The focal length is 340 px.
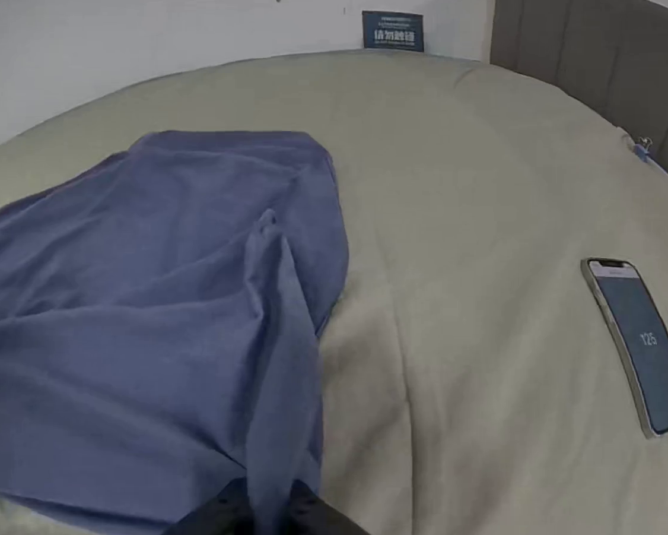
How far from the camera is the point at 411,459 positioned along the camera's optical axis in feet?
0.452

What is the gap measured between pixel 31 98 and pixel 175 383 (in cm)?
121.9

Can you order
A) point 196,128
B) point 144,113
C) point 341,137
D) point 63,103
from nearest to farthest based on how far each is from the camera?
point 341,137 → point 196,128 → point 144,113 → point 63,103

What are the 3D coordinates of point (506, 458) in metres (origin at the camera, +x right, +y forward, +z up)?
(0.091, 0.138, -0.088)

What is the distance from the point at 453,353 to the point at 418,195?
5.80 inches

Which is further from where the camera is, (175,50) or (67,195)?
(175,50)

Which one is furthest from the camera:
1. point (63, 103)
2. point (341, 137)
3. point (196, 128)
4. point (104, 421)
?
point (63, 103)

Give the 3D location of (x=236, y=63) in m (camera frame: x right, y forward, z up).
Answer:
(-0.227, 0.782, 0.552)

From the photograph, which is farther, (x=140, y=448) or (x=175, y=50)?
(x=175, y=50)

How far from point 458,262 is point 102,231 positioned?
27.8cm

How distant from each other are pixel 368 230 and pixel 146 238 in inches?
6.57

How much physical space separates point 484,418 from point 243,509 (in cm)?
13.1

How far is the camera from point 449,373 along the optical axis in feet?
0.557

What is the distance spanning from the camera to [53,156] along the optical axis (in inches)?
16.90

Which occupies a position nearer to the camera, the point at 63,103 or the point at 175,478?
the point at 175,478

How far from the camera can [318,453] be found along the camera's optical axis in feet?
0.447

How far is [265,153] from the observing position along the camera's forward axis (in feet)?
0.941

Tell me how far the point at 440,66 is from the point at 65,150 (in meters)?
0.761

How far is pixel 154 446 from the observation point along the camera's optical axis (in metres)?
0.136

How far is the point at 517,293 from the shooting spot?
210 millimetres

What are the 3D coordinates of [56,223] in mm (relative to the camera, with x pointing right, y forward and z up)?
(-260, 249, 57)

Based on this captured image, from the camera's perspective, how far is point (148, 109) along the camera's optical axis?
0.522 metres

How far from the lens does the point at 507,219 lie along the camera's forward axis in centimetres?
26.2
